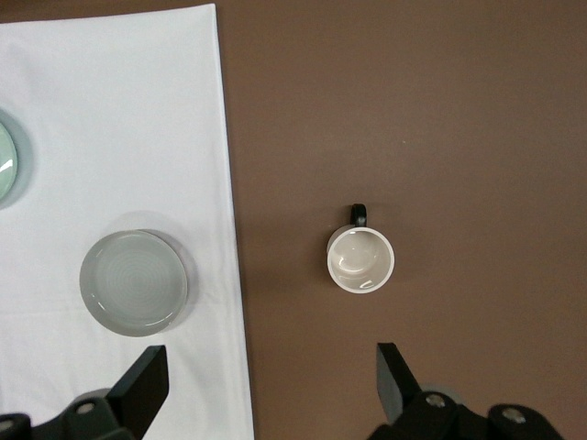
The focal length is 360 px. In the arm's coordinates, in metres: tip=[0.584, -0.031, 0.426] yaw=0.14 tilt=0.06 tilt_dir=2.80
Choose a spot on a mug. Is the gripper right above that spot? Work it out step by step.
Mug: at (361, 258)
Spot straight below the gripper: (300, 234)
Gap right in the picture: about 0.099 m
Gap up in the picture: about -0.039 m
Picture right, in the arm's axes = (cos(yaw), sin(yaw)) = (cos(0.14), sin(0.14)) = (0.990, 0.140)
Picture up, in the arm's axes = (-sin(yaw), cos(yaw)) = (-0.140, 0.990)
Move = gap right * picture right + gap up * picture up = 0.099 * (0.990, 0.140) + (-0.039) * (-0.140, 0.990) = (0.103, -0.025) m
Target = tip + move = (0.584, -0.031) + (0.103, -0.025) = (0.687, -0.056) m
Length of the move = sqrt(0.103^2 + (-0.025)^2) = 0.106 m
Lined up (within 0.02 m)? 0.106 >= 0.02, so no
